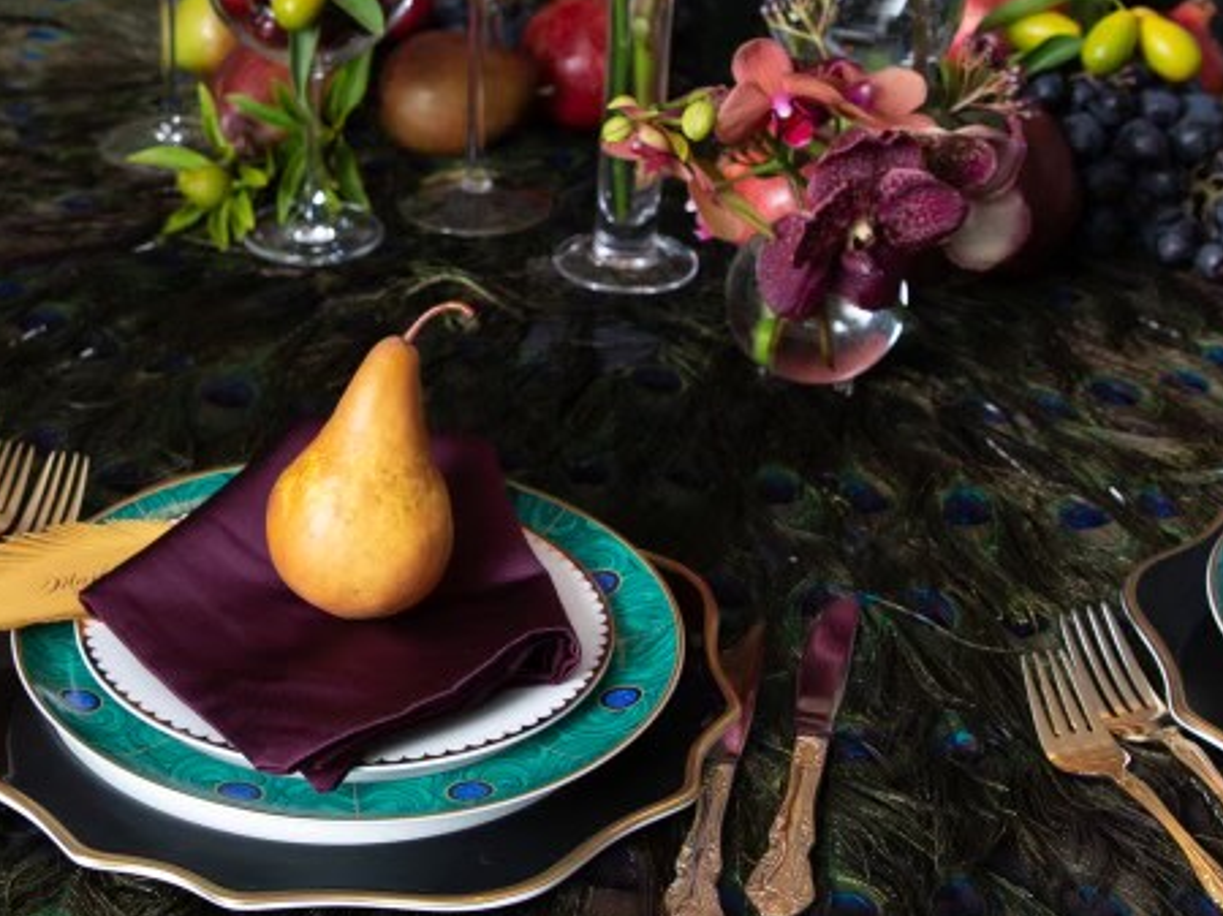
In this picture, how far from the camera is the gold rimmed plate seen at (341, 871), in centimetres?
131.6 centimetres

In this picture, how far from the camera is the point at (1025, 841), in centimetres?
135.7 centimetres

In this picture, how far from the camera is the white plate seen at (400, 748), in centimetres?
136.2 centimetres

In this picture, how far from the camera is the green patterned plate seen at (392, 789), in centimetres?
134.4 centimetres

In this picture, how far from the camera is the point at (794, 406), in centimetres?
167.8 centimetres

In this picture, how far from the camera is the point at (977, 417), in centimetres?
166.3 centimetres

